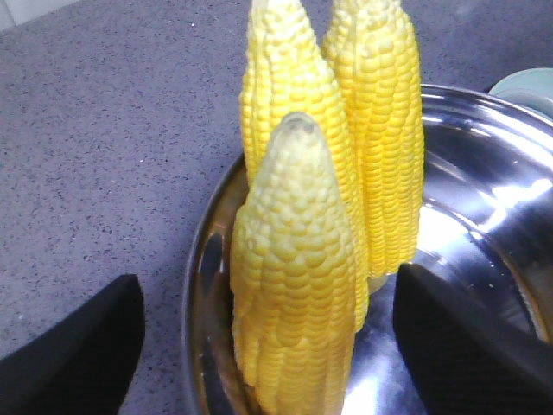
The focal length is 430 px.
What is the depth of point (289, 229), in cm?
12.3
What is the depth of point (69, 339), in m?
0.084
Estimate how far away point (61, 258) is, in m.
0.314
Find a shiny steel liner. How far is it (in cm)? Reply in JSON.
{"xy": [486, 241], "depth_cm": 27.9}
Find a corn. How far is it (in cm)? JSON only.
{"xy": [292, 263], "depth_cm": 12.5}
